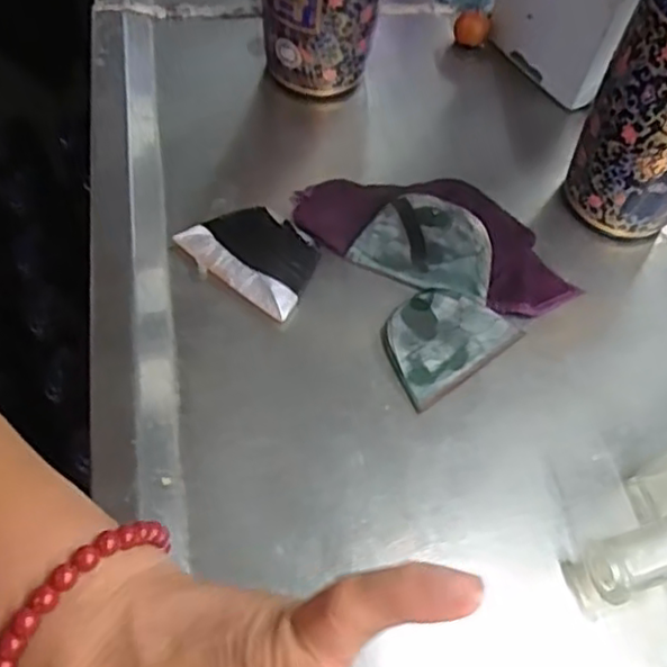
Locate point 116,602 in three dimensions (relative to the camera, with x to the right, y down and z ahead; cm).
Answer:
(-6.5, 8.0, 22.6)

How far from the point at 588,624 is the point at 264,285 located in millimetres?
250

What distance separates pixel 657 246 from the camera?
500mm

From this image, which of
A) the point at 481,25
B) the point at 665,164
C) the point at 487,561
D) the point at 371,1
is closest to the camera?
the point at 487,561

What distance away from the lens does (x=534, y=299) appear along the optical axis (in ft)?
1.50

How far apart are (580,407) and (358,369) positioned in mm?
131

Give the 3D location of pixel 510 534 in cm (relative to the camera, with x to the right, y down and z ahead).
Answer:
(9.1, 10.3, 37.9)

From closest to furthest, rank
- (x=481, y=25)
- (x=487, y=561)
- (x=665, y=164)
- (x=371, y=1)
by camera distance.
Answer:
(x=487, y=561)
(x=665, y=164)
(x=371, y=1)
(x=481, y=25)

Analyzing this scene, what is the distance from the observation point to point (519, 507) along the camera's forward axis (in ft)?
1.27

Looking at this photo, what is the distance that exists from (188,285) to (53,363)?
20.71 inches

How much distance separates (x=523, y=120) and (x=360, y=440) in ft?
1.05

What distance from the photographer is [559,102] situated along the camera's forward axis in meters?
0.57

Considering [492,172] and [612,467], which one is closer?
[612,467]

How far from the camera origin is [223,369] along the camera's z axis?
0.42 meters

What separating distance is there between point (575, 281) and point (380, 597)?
334 mm

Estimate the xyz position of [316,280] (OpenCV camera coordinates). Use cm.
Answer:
(-1.0, -3.2, 45.5)

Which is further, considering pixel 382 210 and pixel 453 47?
pixel 453 47

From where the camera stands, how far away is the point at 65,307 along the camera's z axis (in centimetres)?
93.8

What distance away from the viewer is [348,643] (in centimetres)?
19.3

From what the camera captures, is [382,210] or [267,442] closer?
[267,442]

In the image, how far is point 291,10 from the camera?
489mm

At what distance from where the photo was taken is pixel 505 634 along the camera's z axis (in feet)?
1.16

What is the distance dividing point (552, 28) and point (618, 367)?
0.882 ft
